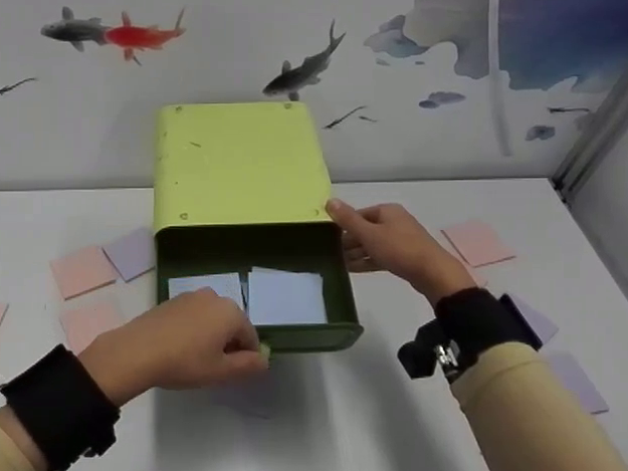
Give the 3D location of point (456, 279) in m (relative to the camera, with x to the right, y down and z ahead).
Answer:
(0.118, 0.037, 0.498)

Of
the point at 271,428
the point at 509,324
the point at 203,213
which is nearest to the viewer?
the point at 509,324

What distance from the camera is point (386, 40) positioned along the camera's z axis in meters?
0.78

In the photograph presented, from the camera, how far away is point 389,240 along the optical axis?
53.4 centimetres

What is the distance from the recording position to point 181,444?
596mm

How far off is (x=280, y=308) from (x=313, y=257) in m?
0.07

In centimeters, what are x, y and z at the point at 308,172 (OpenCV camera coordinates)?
(-0.7, -6.9, 60.3)

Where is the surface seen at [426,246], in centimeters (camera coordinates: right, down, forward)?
(9.8, 1.0, 52.1)

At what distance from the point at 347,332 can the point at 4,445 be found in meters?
0.33

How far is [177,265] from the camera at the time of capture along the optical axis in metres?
0.54

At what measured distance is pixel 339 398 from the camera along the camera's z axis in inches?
26.66

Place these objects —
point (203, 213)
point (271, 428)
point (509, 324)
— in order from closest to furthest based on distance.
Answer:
point (509, 324) < point (203, 213) < point (271, 428)

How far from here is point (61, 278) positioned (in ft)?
2.35

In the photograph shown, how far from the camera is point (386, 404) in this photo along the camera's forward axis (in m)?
0.69

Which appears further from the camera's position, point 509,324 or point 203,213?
point 203,213

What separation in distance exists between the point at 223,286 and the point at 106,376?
24.0 cm

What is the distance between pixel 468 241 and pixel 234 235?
460mm

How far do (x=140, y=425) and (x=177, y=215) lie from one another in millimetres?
258

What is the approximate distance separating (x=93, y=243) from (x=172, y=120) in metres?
0.26

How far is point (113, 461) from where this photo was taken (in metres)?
0.56

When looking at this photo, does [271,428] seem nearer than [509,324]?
No

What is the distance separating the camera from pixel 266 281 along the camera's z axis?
57.0cm
